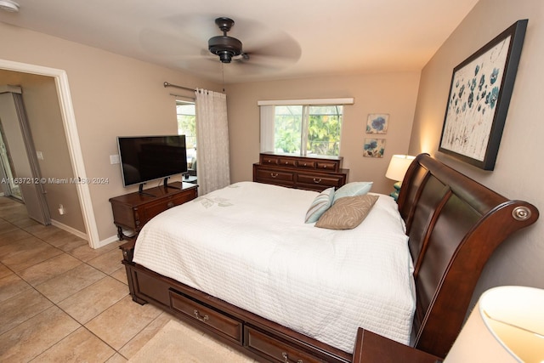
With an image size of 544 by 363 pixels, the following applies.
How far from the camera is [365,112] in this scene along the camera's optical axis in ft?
11.7

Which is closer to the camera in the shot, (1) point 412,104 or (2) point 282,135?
(1) point 412,104

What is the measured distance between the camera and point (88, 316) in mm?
1775

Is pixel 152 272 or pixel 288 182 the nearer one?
pixel 152 272

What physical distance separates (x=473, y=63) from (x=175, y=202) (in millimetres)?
3496

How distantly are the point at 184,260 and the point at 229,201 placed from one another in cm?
78

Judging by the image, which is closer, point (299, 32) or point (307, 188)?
point (299, 32)

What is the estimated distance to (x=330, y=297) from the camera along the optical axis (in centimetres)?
112

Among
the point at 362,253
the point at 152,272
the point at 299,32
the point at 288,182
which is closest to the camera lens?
the point at 362,253

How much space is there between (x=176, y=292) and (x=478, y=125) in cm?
227

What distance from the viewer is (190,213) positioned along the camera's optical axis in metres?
1.81

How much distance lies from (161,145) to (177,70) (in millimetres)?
1299

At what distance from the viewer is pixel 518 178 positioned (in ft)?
2.93

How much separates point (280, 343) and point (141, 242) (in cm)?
129

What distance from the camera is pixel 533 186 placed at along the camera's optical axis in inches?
32.0

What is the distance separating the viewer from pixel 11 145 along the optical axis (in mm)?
3268

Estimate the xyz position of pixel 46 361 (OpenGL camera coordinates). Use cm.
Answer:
(-152, -122, -144)

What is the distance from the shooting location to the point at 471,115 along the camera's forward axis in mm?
1316

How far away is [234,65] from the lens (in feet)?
10.1

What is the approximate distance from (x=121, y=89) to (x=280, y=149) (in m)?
2.72

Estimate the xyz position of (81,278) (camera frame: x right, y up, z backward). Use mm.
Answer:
(-1991, -1011, -2217)

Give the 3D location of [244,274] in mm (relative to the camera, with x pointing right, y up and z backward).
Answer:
(-171, -575, -1317)

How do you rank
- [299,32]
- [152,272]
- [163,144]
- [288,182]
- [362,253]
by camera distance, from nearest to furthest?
[362,253] < [152,272] < [299,32] < [163,144] < [288,182]
